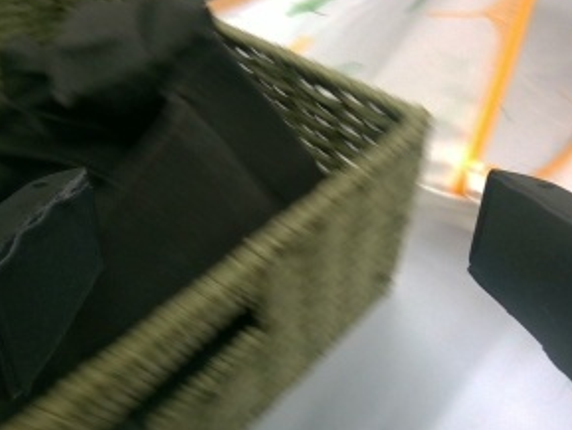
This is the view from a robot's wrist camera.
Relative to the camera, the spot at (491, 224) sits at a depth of 8.5 centimetres.
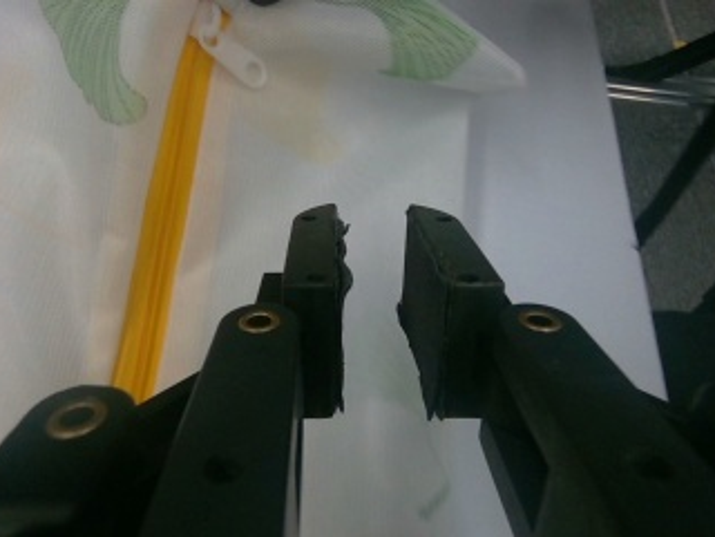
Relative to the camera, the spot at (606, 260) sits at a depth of 17.8 centimetres.
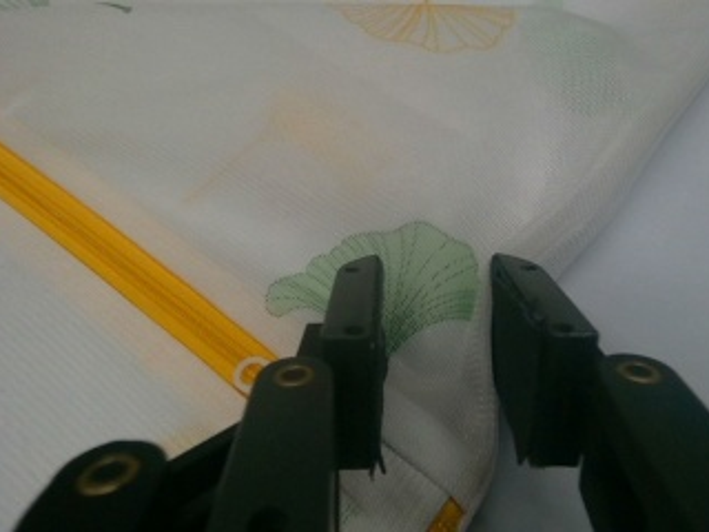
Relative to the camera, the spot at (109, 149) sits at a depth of 16.5 centimetres.
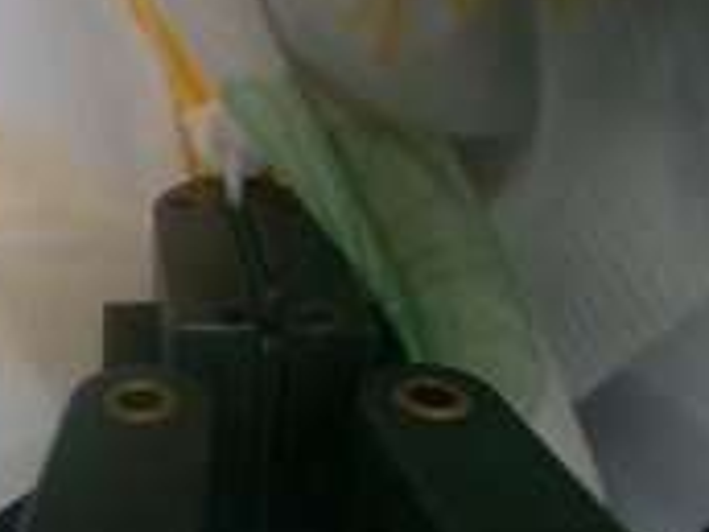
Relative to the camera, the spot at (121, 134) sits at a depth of 11.9 centimetres.
